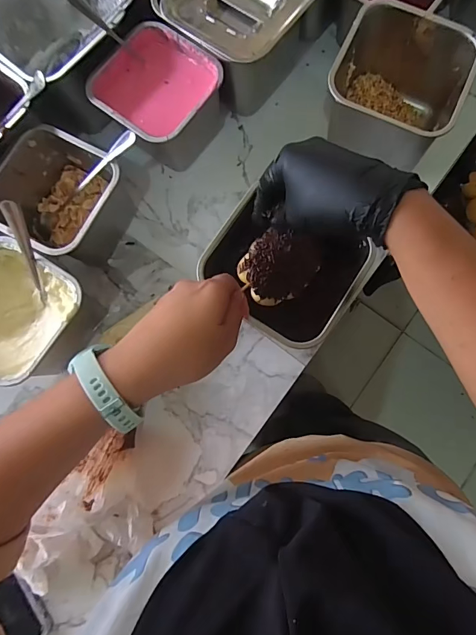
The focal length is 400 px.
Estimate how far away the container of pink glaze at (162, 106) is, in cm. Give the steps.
Edge pixels: (117, 48), (214, 136)
True span ~ 15.3 cm
Span in pixels = sqrt((214 - 117)**2 + (136 - 48)**2) = 131 px
Depth = focal length * true span / span in pixels = 400 * 15.3 / 131 = 46.7 cm
